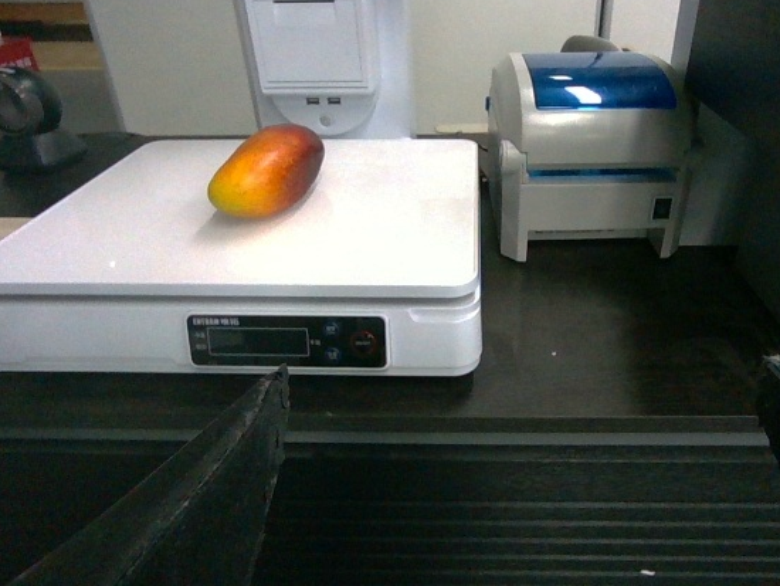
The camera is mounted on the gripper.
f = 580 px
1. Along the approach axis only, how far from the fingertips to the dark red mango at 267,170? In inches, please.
12.5 in.
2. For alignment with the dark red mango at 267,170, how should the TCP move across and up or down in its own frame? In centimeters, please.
Left: 16.0 cm, down: 8.6 cm.
